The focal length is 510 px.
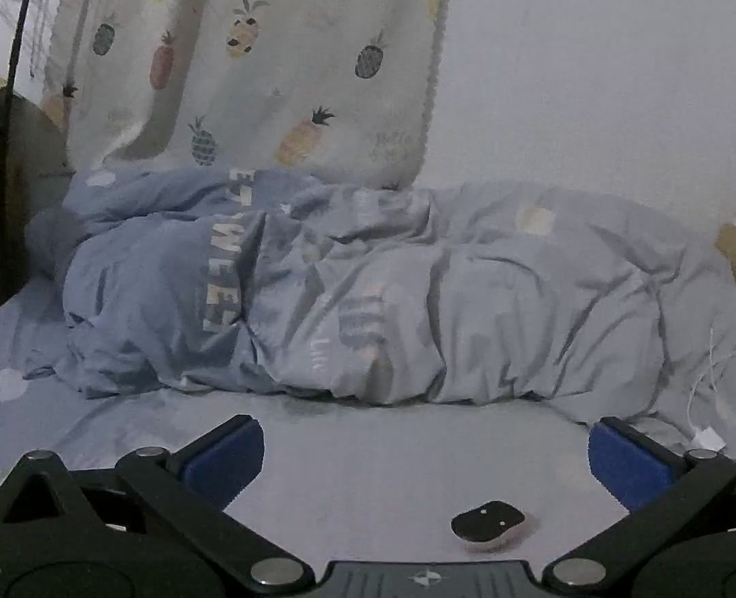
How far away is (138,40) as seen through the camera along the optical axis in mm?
1160

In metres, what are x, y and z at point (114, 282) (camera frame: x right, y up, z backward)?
(-0.443, 0.029, -0.805)

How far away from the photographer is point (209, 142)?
1.280 metres

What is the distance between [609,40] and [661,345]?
86.1 cm

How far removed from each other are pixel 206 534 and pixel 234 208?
1.118 m

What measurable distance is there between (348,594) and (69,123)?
1.572 metres

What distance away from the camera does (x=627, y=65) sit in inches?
46.48

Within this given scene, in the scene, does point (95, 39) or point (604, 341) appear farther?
point (95, 39)

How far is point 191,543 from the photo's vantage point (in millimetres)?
68

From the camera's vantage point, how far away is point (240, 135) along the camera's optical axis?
1277 millimetres

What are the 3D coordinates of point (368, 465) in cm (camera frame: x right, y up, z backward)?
(-0.3, -23.3, -69.1)

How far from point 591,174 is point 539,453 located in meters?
0.870

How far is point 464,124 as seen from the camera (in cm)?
125.9

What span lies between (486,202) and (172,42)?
0.929m

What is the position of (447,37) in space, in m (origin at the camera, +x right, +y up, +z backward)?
(0.188, 0.681, -1.185)

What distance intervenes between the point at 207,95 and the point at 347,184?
46.4 centimetres

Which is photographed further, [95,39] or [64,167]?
[64,167]

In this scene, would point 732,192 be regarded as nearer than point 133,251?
No

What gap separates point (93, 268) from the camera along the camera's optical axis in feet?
2.810

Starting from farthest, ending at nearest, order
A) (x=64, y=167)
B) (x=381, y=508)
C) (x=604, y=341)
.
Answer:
(x=64, y=167) → (x=604, y=341) → (x=381, y=508)

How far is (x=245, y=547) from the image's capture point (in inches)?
2.63

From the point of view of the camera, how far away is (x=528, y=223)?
1.099 metres

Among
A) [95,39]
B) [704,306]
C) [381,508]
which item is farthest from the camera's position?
[95,39]
